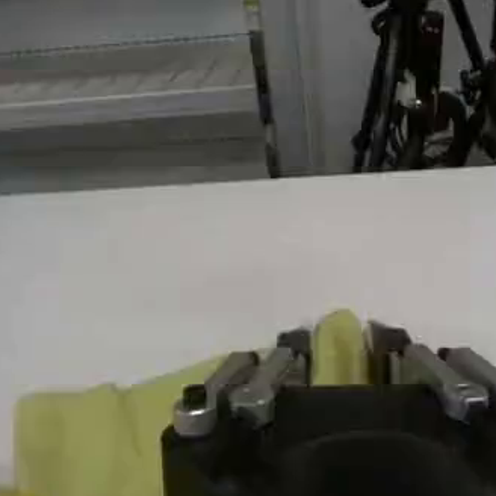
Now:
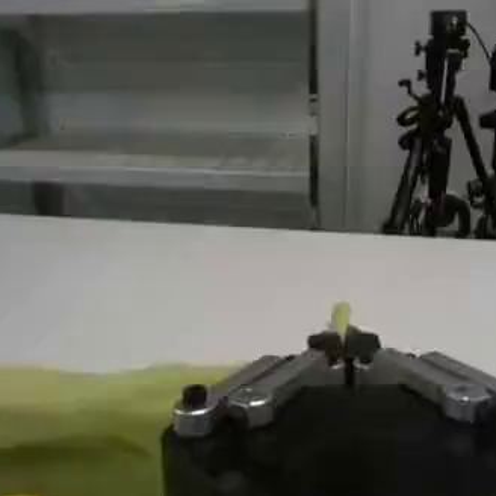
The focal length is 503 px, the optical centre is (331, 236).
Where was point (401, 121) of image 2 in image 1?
[366, 1]
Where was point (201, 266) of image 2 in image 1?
[83, 277]
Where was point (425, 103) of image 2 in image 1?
out of view
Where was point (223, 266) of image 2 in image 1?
[123, 272]
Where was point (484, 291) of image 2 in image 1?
out of view
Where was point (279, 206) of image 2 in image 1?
[224, 130]
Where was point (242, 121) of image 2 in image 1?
[160, 24]
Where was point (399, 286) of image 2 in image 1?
[456, 275]
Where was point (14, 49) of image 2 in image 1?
out of view
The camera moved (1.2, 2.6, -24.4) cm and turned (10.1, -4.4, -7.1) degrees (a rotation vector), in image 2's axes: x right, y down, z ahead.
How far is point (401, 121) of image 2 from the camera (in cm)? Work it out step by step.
Same point in image 1: (366, 1)
Lens distortion: small
With the camera's turn undone = (366, 1) rotated by (-10.1, 4.4, 7.1) degrees = (424, 108)
Disparity in x = 424 - 401 = 23 px
Pixels from centre = 424 - 331 = 93 px
Depth = (focal length × move right - pixels from centre × move ahead) / disparity = (503 × 1.2 - 93 × (-24.4)) / 23 = (603.6 - (-2269.2)) / 23 = 2872.8 / 23 = 124.9 cm
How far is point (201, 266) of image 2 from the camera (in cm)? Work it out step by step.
Same point in image 1: (83, 277)
Lens distortion: small
With the camera's turn undone = (83, 277) rotated by (-10.1, 4.4, 7.1) degrees = (115, 336)
Disparity in x = 115 - 201 = -86 px
Pixels from centre = 115 - 331 = -216 px
Depth = (focal length × move right - pixels from centre × move ahead) / disparity = (503 × 1.2 - (-216) × (-24.4)) / (-86) = (603.6 - 5270.4) / (-86) = -4666.8 / (-86) = 54.3 cm
